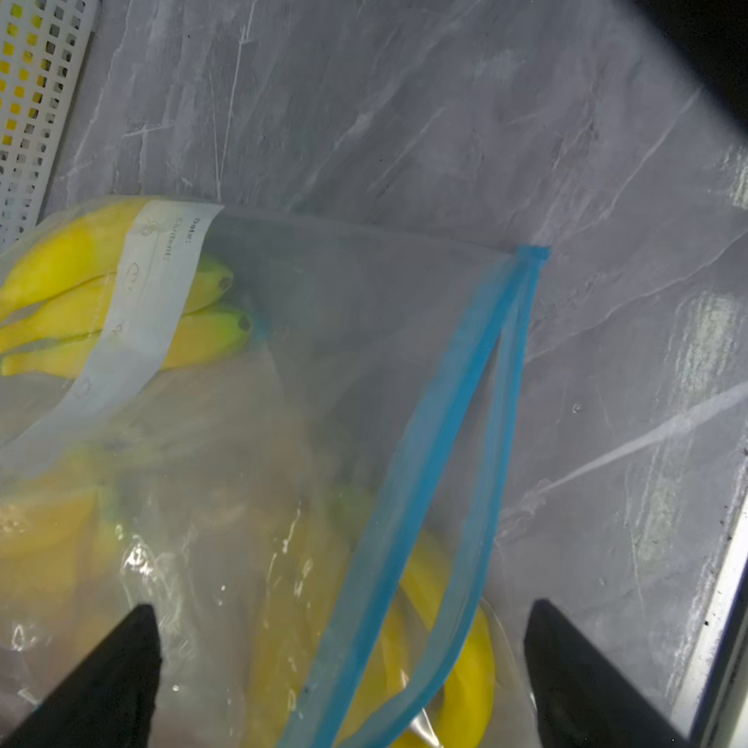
[request] Would you say the end effector should go up or down, in its camera view, to point directly at the banana at [470, 675]?
[reply] down
[request] What's the approach distance from the fingertips to the banana at [470, 675]?
[reply] 71 millimetres
[request] Relative to the gripper, how far over to the left or right is the banana at [470, 675]?
[reply] right: 58 millimetres
